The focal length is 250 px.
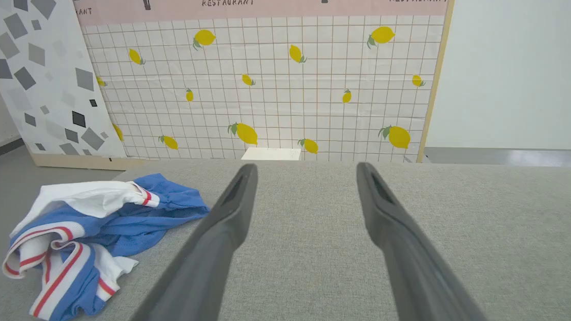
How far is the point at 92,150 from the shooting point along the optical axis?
116.7 cm

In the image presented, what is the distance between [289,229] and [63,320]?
0.741 feet

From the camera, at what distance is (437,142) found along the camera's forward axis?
1.073m

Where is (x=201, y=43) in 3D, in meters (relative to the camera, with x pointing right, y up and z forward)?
(-0.289, 0.403, 0.852)

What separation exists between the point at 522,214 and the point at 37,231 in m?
0.547

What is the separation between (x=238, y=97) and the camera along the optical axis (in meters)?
0.929

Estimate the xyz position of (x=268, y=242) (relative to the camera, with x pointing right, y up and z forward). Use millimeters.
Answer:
(-20, -93, 289)

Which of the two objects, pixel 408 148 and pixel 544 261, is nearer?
pixel 544 261

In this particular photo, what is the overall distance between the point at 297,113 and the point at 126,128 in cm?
73.4

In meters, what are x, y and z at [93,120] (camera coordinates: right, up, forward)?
(-0.829, 0.172, 1.077)

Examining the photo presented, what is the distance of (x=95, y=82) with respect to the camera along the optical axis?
0.979 m

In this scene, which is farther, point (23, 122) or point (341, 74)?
point (23, 122)

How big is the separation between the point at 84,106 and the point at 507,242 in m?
1.383

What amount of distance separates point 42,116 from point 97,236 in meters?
1.248

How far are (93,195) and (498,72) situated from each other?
4.178ft

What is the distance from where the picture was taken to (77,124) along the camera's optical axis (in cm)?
110.2

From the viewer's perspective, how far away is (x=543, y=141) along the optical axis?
1004mm

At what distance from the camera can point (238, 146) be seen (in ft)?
3.388

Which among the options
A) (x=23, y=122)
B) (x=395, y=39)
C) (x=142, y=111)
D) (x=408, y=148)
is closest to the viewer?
(x=395, y=39)

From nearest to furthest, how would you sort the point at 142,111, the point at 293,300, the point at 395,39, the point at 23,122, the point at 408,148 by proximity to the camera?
1. the point at 293,300
2. the point at 395,39
3. the point at 408,148
4. the point at 142,111
5. the point at 23,122

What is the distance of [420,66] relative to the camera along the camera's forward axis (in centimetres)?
78.8

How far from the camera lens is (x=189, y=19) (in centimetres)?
81.7
